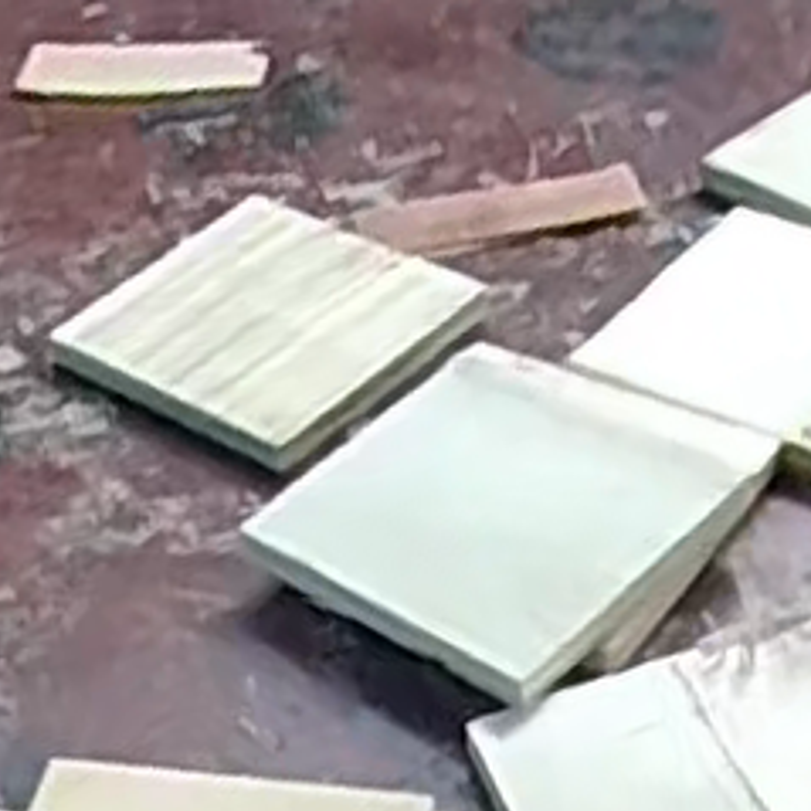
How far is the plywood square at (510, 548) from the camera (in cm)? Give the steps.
Opposite edges: (241, 538), (778, 447)
Real span: about 13.4 cm
Span in pixels = sqrt((778 - 241)^2 + (538 - 447)^2) = 545 px
Focal length: about 2120 px
Distance = focal length * real span / span in pixels = 2120 * 13.4 / 545 = 52.1 cm
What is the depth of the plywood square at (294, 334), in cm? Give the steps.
Opposite edges: (48, 343), (484, 285)
Real span: about 12.5 cm
Span in pixels = sqrt((484 - 48)^2 + (343 - 285)^2) = 440 px
Distance = focal length * real span / span in pixels = 2120 * 12.5 / 440 = 60.2 cm
